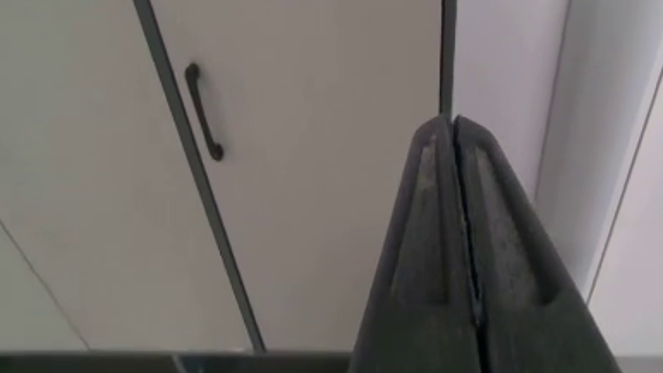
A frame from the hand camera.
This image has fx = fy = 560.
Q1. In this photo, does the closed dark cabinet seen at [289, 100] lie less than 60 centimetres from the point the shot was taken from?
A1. Yes

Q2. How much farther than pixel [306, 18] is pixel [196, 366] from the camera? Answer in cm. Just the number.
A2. 33.6

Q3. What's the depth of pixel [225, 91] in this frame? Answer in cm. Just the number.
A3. 42.3

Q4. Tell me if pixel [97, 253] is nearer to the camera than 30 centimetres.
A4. No

